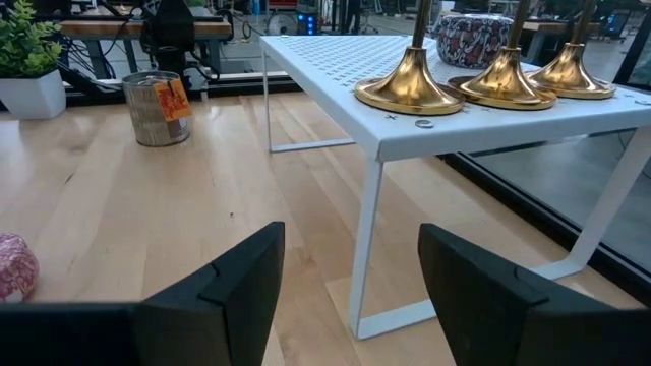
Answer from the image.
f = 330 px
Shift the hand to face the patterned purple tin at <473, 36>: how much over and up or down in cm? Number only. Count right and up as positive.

(+11.4, +7.4)

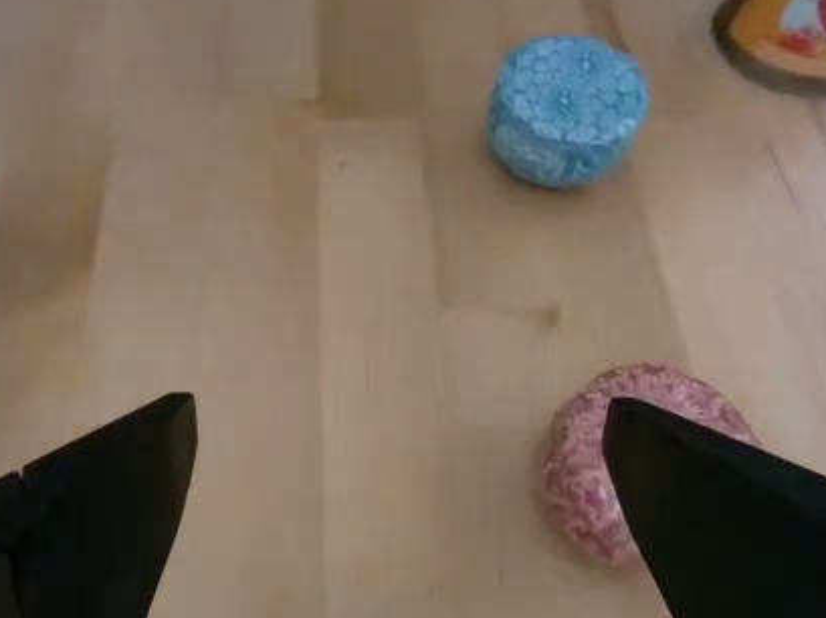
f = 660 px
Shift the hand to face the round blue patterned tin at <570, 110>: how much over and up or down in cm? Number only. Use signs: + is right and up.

(+8.3, +4.1)

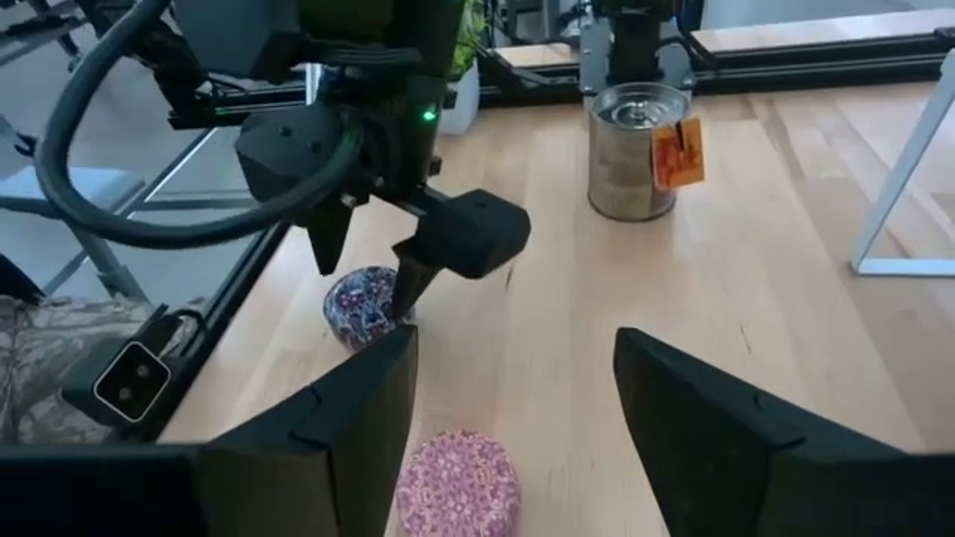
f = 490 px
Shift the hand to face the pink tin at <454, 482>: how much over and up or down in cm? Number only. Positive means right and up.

(-2.2, -12.9)

